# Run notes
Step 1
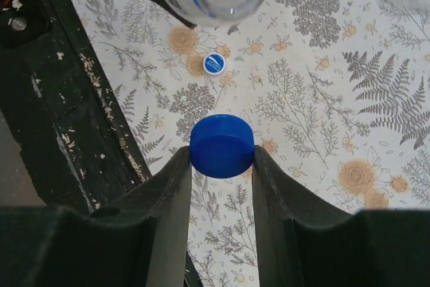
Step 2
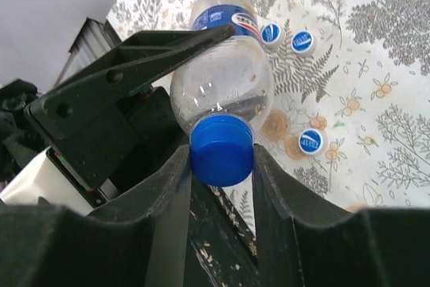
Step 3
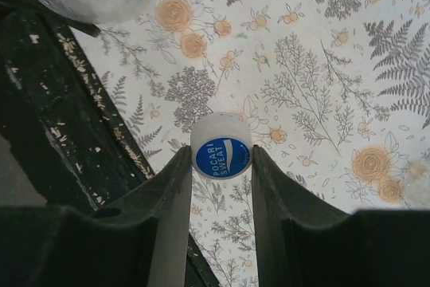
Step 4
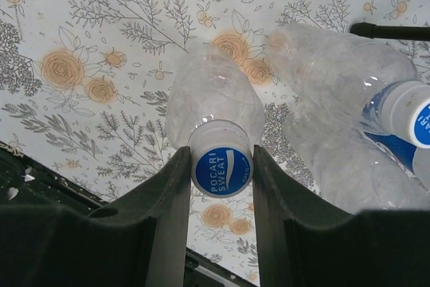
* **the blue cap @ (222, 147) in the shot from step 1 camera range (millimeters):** 134
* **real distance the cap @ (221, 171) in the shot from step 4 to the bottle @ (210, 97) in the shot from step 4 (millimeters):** 62
